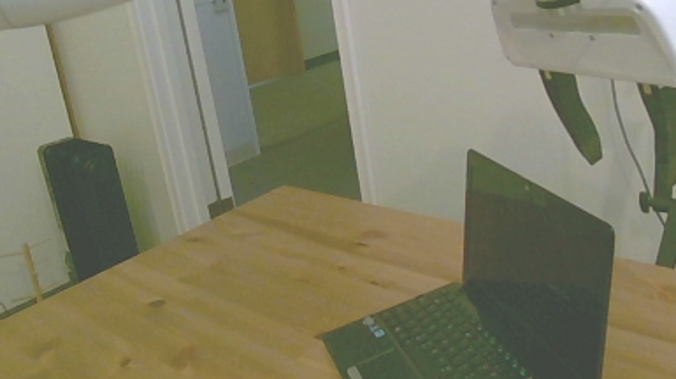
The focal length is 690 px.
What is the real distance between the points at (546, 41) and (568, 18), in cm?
3.6
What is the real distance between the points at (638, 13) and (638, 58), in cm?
3.7
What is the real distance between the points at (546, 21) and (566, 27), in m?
0.024
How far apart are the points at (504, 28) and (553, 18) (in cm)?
6.6
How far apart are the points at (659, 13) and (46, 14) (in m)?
0.358
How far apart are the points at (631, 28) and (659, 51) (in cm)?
2.5
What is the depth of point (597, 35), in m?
0.488
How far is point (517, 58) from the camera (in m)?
0.593
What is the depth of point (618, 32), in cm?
46.7
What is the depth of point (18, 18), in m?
0.372
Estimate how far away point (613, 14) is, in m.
0.467
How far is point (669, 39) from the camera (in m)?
0.427
